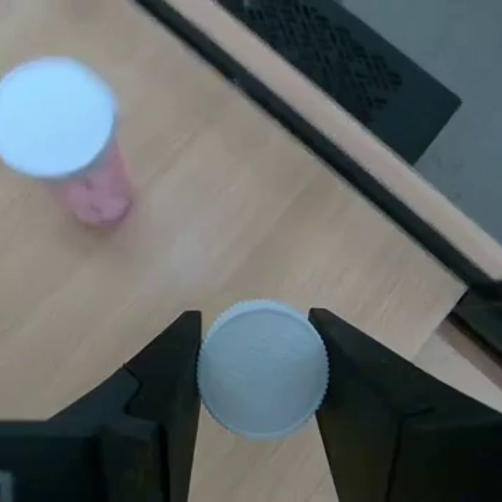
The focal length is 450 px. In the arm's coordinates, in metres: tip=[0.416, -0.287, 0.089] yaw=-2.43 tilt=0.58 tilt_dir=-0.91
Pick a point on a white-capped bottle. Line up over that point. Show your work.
White-capped bottle: pixel (261, 370)
Going straight down, the gripper lands at: (255, 329)
Offset right in the image ≈ -0.001 m
Offset up in the image ≈ -0.009 m
Image right, in the arm's axes = (cos(yaw), sin(yaw)) = (cos(-2.43), sin(-2.43)) = (-0.757, -0.653)
Image up, in the arm's axes = (-sin(yaw), cos(yaw)) = (0.653, -0.757)
Move = offset right × image right + offset up × image up = -0.001 × (-0.757, -0.653) + (-0.009) × (0.653, -0.757) = (-0.005, 0.007) m
New position = tip + move = (0.416, -0.287) + (-0.005, 0.007) = (0.411, -0.280) m
Distance to move = √((-0.005)² + 0.007²) = 0.009 m
Lined up already (within 0.02 m)? 0.009 < 0.02, so yes
